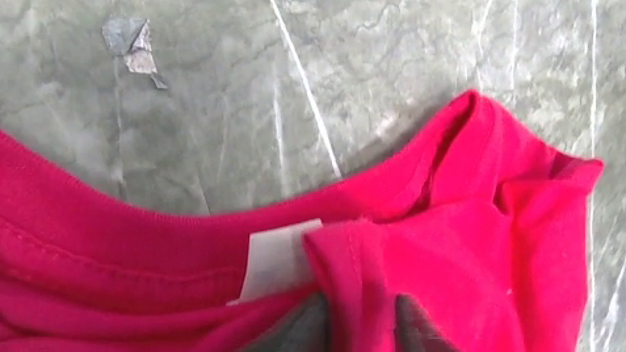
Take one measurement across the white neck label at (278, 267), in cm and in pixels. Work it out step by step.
Physical span ≈ 1.8 cm
Edge pixels: (270, 230), (284, 291)
Span in the image = √((284 - 270)² + (291 - 230)²) = 63 px
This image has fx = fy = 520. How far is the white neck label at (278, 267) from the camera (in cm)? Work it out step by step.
Depth = focal length · physical span / span in the image = 520 · 1.8 / 63 = 14.9 cm
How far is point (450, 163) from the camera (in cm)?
19.5
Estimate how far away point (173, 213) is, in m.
0.142
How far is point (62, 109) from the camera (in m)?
0.124
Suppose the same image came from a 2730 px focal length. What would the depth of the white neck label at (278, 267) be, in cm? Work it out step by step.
Depth = focal length · physical span / span in the image = 2730 · 1.8 / 63 = 78.0 cm
